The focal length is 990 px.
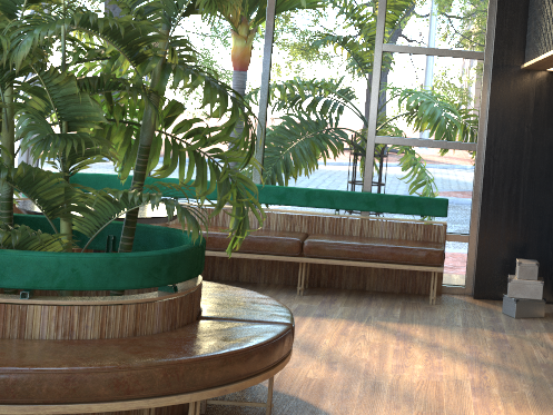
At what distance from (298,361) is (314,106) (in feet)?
10.2

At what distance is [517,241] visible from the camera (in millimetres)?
8417

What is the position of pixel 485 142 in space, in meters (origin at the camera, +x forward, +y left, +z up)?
(8.41, -1.78, 0.54)

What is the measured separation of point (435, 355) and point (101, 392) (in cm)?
283

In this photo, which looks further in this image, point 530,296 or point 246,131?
point 530,296

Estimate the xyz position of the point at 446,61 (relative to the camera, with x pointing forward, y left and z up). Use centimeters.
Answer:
(859, -147, 128)

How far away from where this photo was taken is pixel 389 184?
8.77m

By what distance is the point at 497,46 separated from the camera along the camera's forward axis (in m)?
8.28

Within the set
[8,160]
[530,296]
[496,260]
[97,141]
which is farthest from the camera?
[496,260]

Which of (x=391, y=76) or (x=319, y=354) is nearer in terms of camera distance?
(x=319, y=354)

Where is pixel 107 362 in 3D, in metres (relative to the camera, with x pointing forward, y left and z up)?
(4.37, 0.67, -0.62)

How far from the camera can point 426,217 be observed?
875 cm

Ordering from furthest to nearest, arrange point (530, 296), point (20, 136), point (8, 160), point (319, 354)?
1. point (530, 296)
2. point (319, 354)
3. point (8, 160)
4. point (20, 136)

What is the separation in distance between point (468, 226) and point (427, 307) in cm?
100

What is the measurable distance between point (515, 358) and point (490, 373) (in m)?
0.45

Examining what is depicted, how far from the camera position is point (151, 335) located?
4853 millimetres

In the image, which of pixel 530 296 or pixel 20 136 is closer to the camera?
pixel 20 136

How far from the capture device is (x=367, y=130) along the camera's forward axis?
8.75 metres

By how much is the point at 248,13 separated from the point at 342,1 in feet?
2.71

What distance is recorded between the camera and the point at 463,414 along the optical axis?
5.33m

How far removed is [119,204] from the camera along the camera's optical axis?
5179 millimetres

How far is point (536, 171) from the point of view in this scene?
8.34 m

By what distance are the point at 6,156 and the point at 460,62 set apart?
442 centimetres
